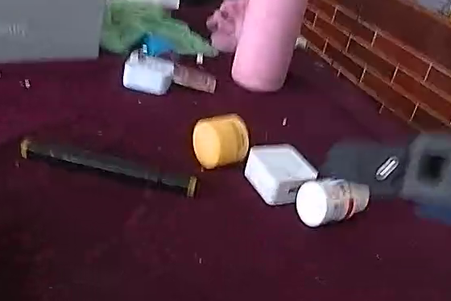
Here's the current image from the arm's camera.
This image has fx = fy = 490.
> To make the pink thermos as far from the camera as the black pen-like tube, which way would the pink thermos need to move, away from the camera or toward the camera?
toward the camera
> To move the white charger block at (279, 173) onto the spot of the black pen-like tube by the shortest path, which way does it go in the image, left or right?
left
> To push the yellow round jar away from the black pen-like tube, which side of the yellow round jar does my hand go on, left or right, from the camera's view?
left
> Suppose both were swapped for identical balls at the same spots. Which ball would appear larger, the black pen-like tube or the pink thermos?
the black pen-like tube
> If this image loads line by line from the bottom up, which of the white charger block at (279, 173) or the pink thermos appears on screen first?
the white charger block
